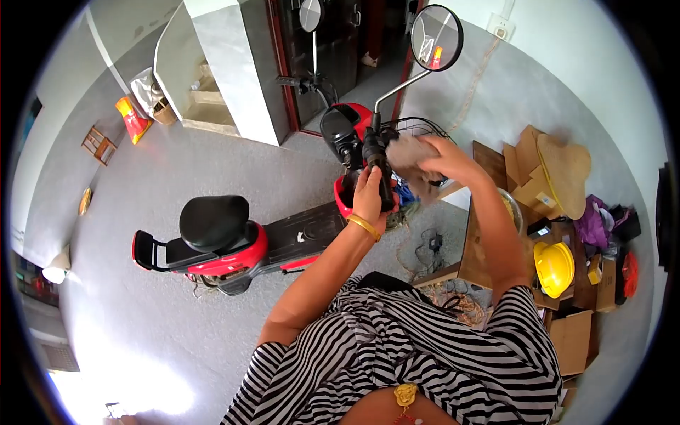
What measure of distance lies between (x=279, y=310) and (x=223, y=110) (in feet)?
5.295

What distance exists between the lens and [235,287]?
3.128 feet

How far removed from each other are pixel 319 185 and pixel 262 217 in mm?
434

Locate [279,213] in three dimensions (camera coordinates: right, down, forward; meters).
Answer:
(-0.406, -0.020, 1.378)

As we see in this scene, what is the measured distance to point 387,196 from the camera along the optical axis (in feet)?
1.129

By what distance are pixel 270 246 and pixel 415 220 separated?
918mm

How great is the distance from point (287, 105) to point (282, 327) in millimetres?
1481

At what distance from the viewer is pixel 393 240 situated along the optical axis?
4.349ft

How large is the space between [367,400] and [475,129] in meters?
1.088

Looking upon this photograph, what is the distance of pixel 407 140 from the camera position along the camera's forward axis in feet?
1.085

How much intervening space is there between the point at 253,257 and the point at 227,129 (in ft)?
3.920

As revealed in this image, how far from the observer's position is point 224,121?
142.9 cm

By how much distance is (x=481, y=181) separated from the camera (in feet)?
0.916

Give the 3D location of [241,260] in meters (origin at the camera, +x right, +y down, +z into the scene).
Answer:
(-0.440, 0.193, 0.867)

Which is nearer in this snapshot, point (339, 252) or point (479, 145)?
point (339, 252)

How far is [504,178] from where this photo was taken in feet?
2.613

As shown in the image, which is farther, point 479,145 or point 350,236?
point 479,145

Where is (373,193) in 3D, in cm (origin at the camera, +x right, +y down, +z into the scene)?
(4.8, -3.4, 32.4)

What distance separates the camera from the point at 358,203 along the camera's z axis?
0.326 meters

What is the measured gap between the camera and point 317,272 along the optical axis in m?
0.315
